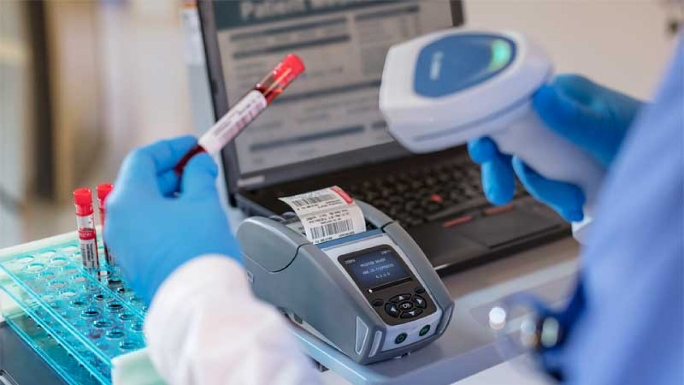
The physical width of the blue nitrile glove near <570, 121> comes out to 109 mm.
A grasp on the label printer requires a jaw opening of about 95 mm.
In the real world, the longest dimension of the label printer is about 152 mm.
